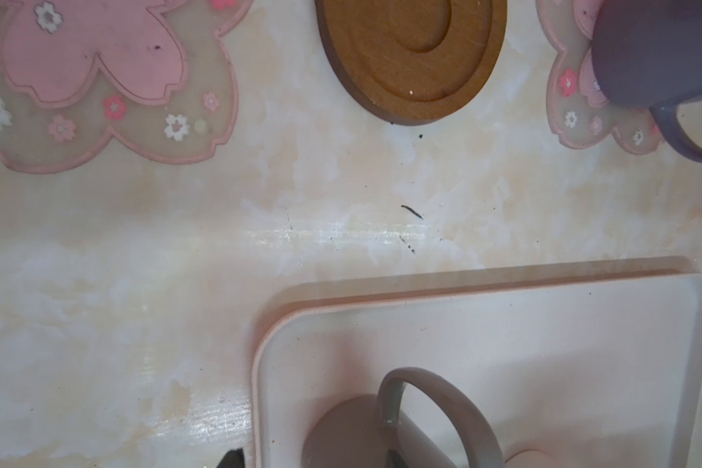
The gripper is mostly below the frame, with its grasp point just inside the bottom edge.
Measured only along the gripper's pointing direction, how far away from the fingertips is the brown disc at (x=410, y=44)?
Approximately 15.4 centimeters.
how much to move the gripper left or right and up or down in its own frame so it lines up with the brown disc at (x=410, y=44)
5.3 centimeters to the right, 11.4 centimeters up.
